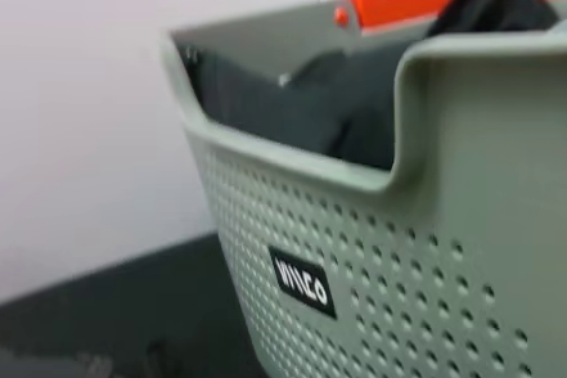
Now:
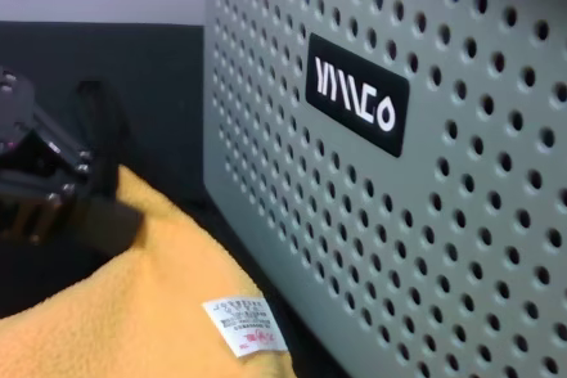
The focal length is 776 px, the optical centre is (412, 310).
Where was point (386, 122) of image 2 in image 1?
[322, 296]
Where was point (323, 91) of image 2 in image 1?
[286, 281]
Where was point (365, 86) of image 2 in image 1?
[304, 273]
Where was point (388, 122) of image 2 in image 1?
[323, 296]
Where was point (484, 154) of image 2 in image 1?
[376, 307]
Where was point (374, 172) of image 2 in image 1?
[329, 332]
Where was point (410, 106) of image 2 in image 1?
[329, 282]
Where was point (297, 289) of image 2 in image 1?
out of view
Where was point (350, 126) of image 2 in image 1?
[306, 303]
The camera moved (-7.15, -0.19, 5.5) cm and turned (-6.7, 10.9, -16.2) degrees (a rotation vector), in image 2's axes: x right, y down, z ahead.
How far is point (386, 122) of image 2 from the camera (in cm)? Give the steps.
Same point in image 1: (322, 296)
Lens distortion: small
Corrected for the turn = (322, 296) rotated by (6.7, -10.9, 16.2) degrees = (188, 156)
Parallax in x = 188 - 386 = -198 px
Pixels from centre = 188 - 412 = -224 px
Depth = (focal length * move right - pixels from centre * move ahead) / parallax = (776 * (-7.15) - (-224) * 5.5) / (-198) = (-5548.4 - (-1232)) / (-198) = -4316.4 / (-198) = 21.8 cm
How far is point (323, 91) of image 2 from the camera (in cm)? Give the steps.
Same point in image 1: (286, 281)
Lens distortion: small
Corrected for the turn = (286, 281) rotated by (6.7, -10.9, 16.2) degrees = (154, 128)
Parallax in x = 154 - 323 = -169 px
Pixels from centre = 154 - 412 = -258 px
Depth = (focal length * move right - pixels from centre * move ahead) / parallax = (776 * (-7.15) - (-258) * 5.5) / (-169) = (-5548.4 - (-1419)) / (-169) = -4129.4 / (-169) = 24.4 cm
